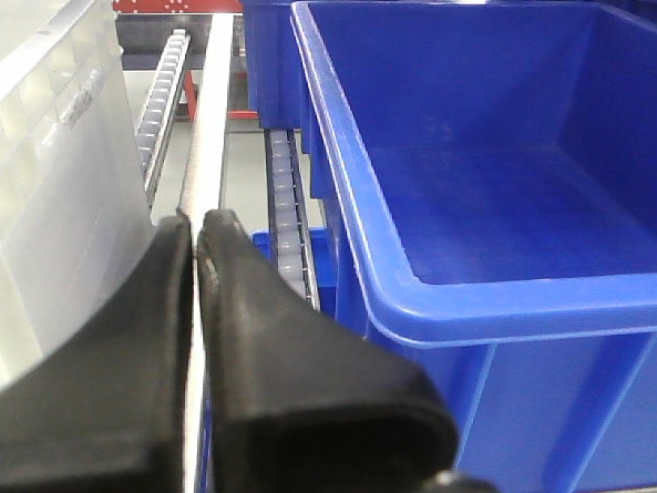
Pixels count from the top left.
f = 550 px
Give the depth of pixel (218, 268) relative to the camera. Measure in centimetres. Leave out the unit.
9.5

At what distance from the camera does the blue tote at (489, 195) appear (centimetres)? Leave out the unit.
56.4

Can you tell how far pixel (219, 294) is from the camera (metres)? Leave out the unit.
0.087

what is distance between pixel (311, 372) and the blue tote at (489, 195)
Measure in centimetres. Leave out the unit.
53.2

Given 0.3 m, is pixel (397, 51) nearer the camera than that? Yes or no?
no

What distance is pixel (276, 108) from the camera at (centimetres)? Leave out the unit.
68.7

